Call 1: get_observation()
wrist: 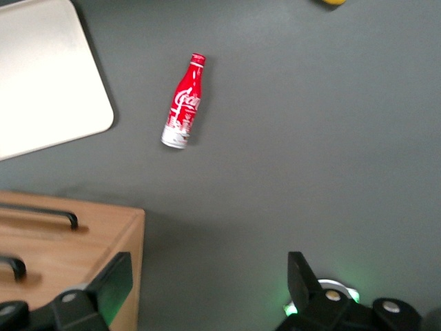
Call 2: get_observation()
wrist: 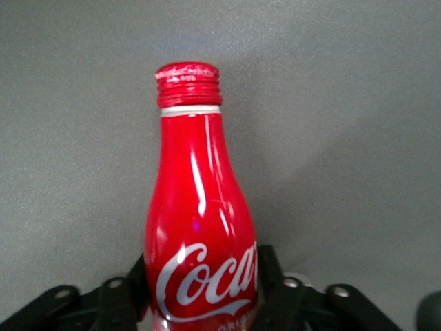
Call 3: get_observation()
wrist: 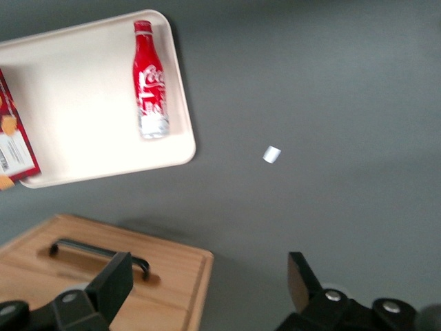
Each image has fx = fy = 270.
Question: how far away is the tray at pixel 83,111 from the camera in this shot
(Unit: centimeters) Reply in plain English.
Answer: Maybe 51 cm.

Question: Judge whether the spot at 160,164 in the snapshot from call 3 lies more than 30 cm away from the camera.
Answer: Yes

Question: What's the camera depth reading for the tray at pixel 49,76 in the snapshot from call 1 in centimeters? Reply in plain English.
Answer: About 55 cm from the camera.

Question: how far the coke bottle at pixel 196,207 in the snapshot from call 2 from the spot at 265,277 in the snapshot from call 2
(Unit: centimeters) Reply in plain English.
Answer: I'd say 5 cm.

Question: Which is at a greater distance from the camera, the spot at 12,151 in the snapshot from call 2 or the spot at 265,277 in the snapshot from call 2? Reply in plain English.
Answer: The spot at 12,151 in the snapshot from call 2 is deeper.

